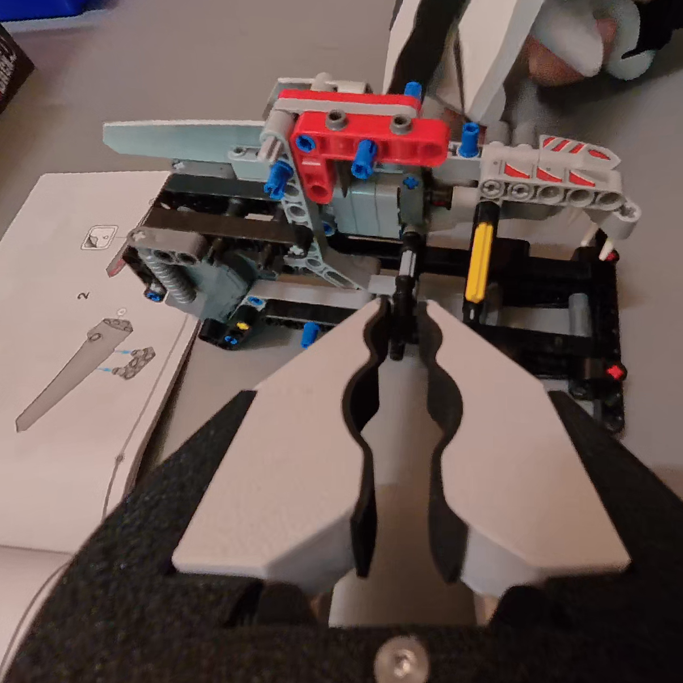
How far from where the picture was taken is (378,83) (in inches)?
10.69

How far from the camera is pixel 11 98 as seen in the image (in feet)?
1.129

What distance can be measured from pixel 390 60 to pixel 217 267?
0.354 ft

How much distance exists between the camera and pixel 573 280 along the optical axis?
5.90 inches

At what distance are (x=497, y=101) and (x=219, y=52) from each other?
20.8 centimetres

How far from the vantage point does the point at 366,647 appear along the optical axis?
0.167 feet

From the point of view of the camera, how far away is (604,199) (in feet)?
0.406

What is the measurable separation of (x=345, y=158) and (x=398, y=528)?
11.7cm

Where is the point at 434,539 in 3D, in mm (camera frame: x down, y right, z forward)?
(36, 18, 81)

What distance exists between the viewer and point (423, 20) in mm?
178

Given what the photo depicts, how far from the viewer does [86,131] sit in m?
0.309

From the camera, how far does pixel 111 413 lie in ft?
0.651

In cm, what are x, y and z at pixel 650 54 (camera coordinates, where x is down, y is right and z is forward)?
(-14.9, 16.1, 21.9)

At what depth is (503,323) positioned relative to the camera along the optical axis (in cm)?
17.2

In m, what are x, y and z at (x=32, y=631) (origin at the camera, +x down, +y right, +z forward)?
(0.036, -0.037, 0.062)
